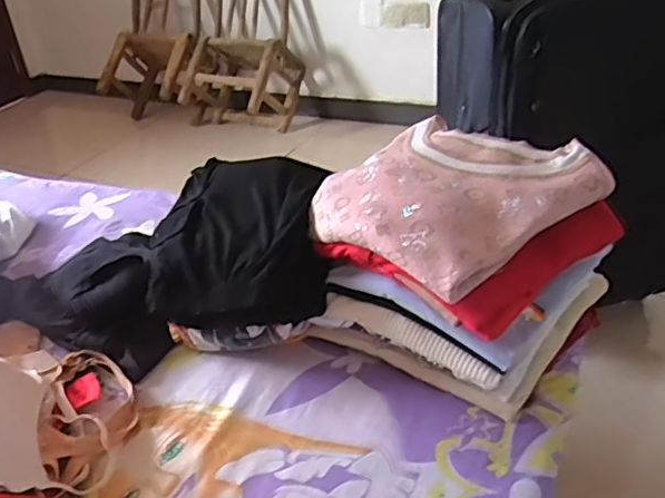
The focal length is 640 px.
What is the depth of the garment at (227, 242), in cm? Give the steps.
Edges: (148, 261), (328, 261)
Actual size ≈ 22.6 cm
Size in pixels = 328 − 148 = 180 px
Depth = focal length × actual size ÷ size in pixels = 640 × 22.6 ÷ 180 = 80.4 cm
